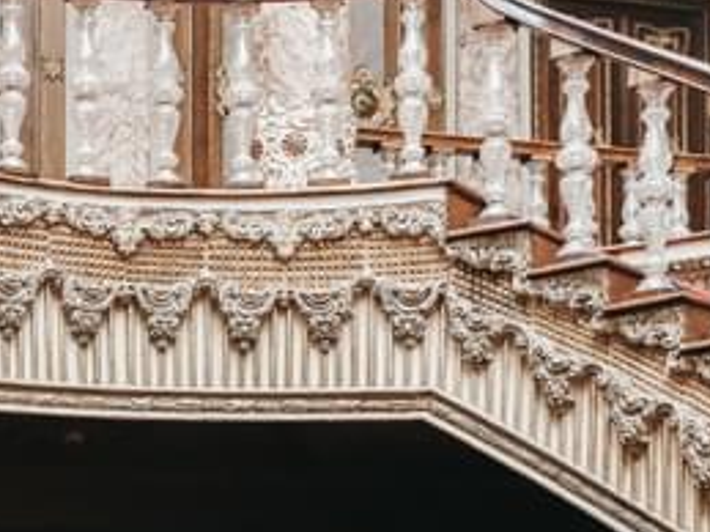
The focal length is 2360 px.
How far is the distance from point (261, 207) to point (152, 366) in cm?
65

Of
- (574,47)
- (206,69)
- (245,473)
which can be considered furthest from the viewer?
(206,69)

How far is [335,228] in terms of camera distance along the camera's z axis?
7912 mm

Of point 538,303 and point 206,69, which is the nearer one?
point 538,303

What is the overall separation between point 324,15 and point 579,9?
730 centimetres

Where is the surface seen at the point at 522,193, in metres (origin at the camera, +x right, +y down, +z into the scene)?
(0.55, -0.24, 7.84)

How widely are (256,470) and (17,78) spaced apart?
2.91m

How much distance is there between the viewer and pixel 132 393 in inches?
311

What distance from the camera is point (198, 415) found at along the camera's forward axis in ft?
26.0

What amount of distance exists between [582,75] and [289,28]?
296cm

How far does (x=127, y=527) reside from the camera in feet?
32.9

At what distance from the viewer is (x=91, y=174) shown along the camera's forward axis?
7962 mm

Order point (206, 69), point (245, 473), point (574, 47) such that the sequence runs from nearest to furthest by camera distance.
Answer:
1. point (574, 47)
2. point (245, 473)
3. point (206, 69)

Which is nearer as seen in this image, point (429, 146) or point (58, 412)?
point (58, 412)

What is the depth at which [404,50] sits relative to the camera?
7.77 m

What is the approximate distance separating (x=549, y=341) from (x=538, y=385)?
5.7 inches

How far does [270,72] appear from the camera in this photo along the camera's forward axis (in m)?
10.0

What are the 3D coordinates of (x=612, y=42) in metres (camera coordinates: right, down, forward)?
(0.77, -0.67, 7.21)

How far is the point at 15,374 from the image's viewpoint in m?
7.72

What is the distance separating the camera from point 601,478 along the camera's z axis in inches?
287

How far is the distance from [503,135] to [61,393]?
168 centimetres

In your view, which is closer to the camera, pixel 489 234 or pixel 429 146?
pixel 489 234

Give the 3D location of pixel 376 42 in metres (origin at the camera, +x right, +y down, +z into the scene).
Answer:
(0.13, -1.34, 14.31)
